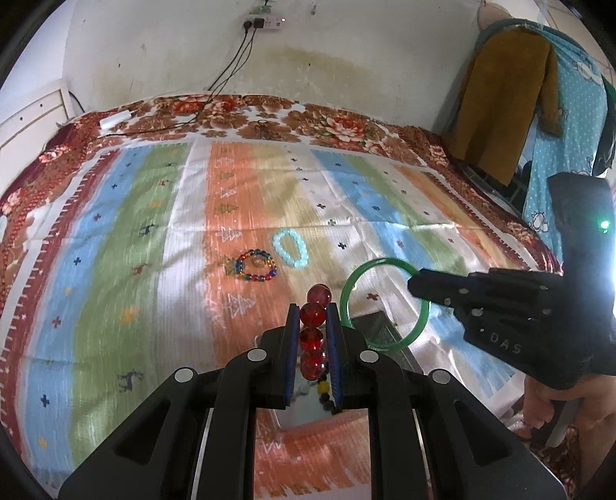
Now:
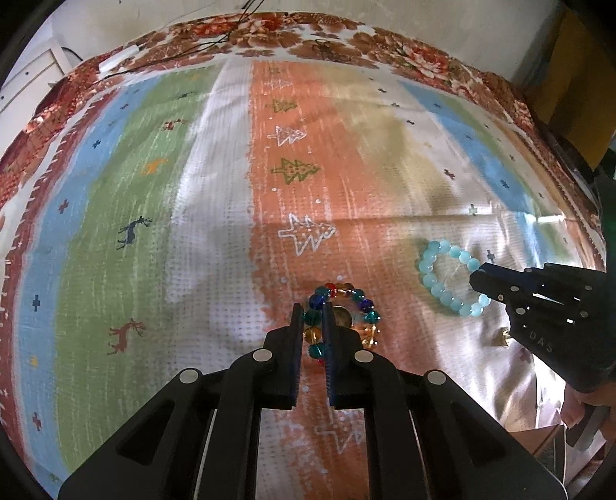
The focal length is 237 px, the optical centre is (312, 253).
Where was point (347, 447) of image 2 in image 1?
[236, 315]
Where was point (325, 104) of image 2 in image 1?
[251, 173]
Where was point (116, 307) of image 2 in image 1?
[137, 258]
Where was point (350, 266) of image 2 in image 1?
[246, 247]
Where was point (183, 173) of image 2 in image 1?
[173, 208]
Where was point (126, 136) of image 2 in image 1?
[136, 185]
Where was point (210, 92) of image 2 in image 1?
[185, 164]
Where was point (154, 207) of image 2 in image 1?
[159, 220]
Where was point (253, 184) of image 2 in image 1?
[206, 214]
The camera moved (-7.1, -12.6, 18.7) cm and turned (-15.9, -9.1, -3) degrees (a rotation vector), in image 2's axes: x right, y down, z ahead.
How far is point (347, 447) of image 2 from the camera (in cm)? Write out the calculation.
Same point in image 1: (236, 315)
Lens distortion: too large to triangulate
Estimated depth ≈ 10.8 cm
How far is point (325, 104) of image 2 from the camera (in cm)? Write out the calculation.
Same point in image 1: (251, 173)
Lens distortion: too large to triangulate
Estimated depth ≈ 28.4 cm
